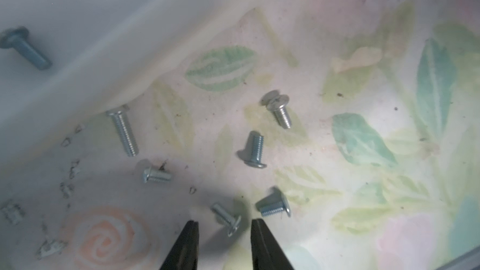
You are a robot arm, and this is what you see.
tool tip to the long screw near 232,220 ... 0.008 m
